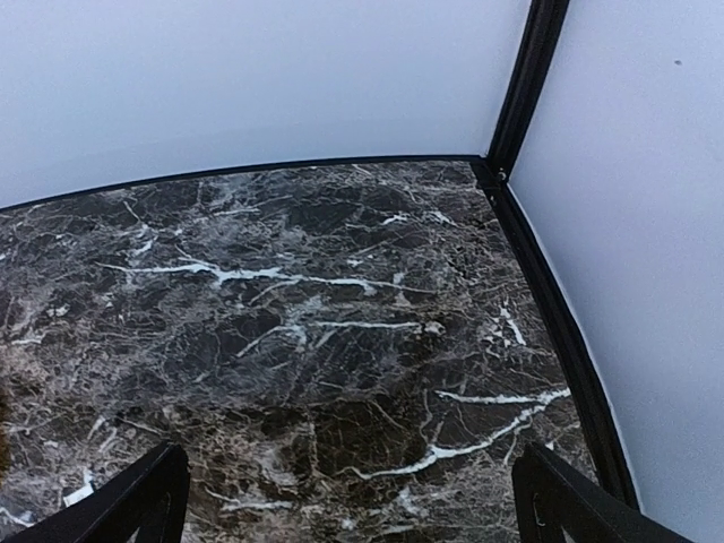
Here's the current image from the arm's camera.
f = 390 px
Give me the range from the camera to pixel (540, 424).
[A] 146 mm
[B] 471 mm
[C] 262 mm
[C] 262 mm
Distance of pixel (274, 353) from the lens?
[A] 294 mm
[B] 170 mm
[A] 294 mm
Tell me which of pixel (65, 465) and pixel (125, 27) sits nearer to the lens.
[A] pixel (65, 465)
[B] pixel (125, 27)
[A] pixel (65, 465)
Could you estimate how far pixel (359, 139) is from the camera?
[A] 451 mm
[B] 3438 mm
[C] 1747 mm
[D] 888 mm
[A] 451 mm
